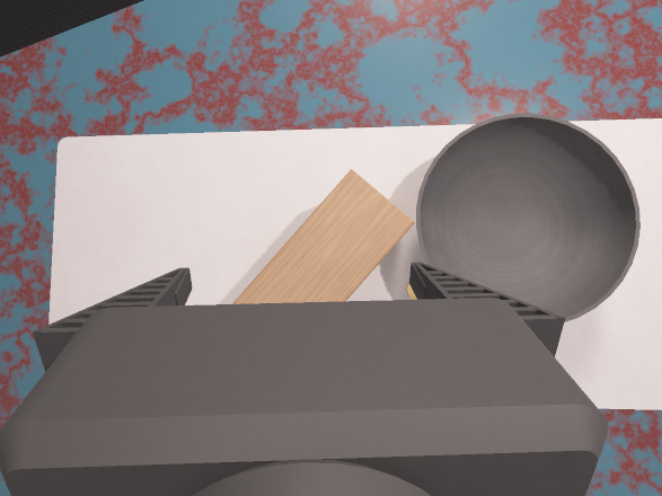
Question: Looking at this photo, what's the depth of the block located at 332,248? (Unit: cm) Roughly is fine.
Answer: 30

Question: Kindly provide the distance between the spot at 142,248 and the bowl located at 530,212. (Unit: cm) Roughly is fine.
Answer: 34

Question: I'm checking: the spot at 329,219 further than 50 centimeters from the camera? Yes or no?
Answer: no

